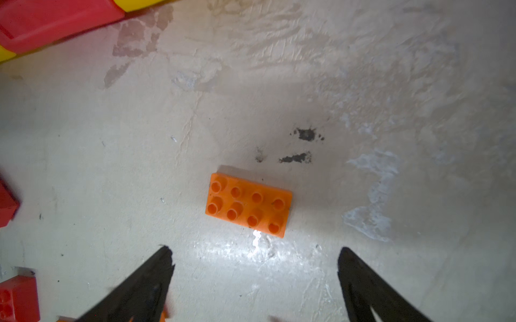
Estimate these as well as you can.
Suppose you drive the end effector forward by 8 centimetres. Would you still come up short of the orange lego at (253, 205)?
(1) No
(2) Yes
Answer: 1
